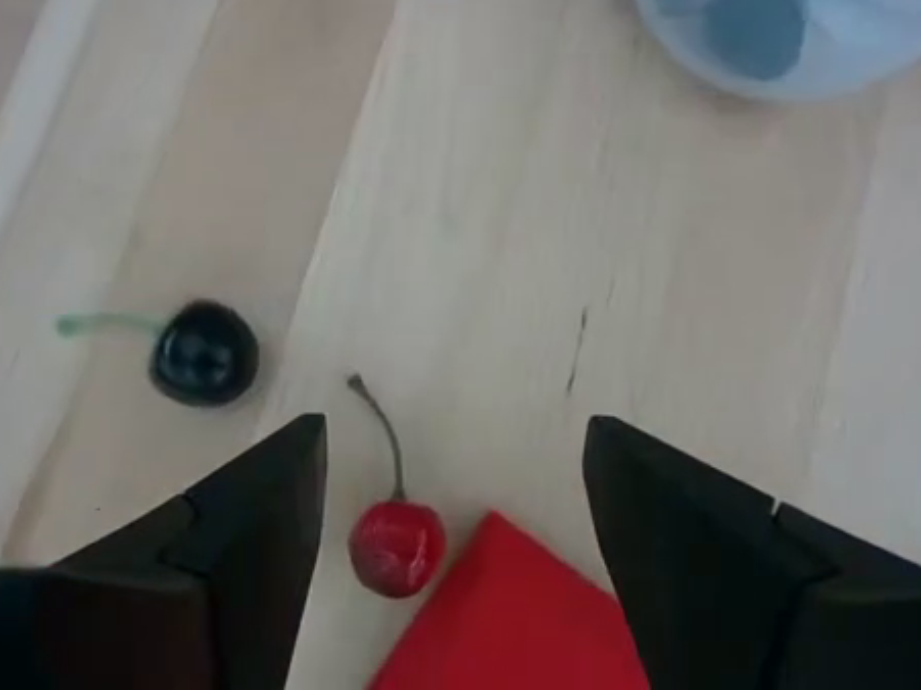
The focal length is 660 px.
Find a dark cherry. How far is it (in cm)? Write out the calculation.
Location: (205, 352)
Endpoints: (183, 403), (230, 310)
Size in pixels = √((230 − 183)² + (403 − 310)²) = 104 px
True size ≈ 2.3 cm
Depth = focal length × true size / size in pixels = 660 × 2.3 / 104 = 14.6 cm
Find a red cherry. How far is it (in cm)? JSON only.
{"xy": [397, 537], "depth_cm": 14.5}
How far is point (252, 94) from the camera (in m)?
0.176
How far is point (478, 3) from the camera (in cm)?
18.1
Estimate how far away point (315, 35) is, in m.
0.179
